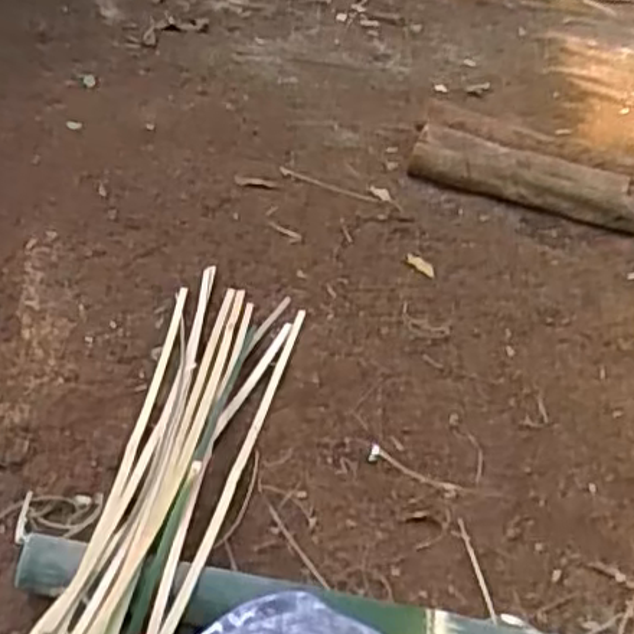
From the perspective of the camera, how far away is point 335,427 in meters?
1.167

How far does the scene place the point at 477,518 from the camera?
1.087 m

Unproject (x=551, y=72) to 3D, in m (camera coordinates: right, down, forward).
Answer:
(0.665, -0.697, 2.424)

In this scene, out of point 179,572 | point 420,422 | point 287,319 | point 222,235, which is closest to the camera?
point 179,572

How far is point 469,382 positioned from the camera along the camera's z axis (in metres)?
1.292

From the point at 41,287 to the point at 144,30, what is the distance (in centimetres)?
140.1

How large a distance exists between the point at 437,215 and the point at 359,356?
50.6 cm

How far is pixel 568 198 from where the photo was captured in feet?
5.794

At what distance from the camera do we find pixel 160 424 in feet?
3.627

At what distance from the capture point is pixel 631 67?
263.2 cm

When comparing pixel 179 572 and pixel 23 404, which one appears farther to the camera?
pixel 23 404

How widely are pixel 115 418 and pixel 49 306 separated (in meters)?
0.303

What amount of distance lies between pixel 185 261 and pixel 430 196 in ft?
1.865

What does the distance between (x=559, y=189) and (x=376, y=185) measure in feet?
1.224

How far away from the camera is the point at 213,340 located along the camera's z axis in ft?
4.238

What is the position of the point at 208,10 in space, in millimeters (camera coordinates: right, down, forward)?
(-354, -1003, 2680)

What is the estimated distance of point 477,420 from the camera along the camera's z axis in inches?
48.44

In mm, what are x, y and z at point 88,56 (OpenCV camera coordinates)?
(-650, -740, 2317)

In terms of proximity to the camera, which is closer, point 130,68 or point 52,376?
point 52,376

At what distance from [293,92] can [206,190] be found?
0.637 m

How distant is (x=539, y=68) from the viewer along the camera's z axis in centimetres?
247.3

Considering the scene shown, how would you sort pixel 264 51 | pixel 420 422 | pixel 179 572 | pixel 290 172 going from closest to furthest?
pixel 179 572 → pixel 420 422 → pixel 290 172 → pixel 264 51
